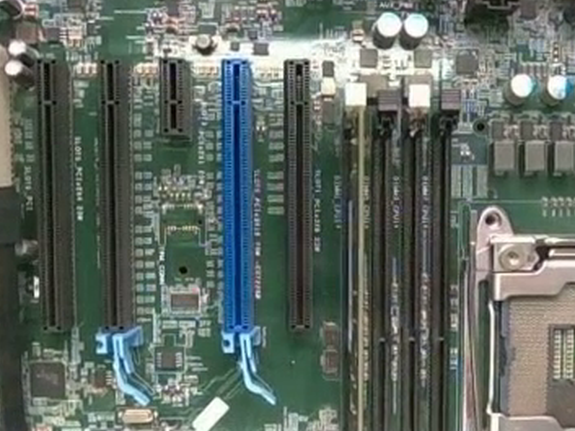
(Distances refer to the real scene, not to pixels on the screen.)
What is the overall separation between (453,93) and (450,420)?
111 millimetres

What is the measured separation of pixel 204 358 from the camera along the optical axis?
22.1 centimetres

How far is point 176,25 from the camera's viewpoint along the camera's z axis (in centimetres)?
22.4

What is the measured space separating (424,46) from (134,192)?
4.36 inches

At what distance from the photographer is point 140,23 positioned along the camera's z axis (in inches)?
8.83

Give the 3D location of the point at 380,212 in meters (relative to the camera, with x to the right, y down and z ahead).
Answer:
(0.032, -0.001, 0.218)

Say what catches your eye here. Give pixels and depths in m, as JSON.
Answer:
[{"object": "motherboard", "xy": [191, 208], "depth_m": 0.222}]

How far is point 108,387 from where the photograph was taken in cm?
22.2

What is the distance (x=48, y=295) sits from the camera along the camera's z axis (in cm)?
21.5

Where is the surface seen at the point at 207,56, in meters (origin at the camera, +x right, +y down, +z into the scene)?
(-0.027, -0.054, 0.223)

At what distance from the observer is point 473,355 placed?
0.212m

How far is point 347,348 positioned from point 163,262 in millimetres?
70

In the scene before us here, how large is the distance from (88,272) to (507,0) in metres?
0.167

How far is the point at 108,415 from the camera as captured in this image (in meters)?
0.222

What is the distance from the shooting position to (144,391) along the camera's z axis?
0.221 meters
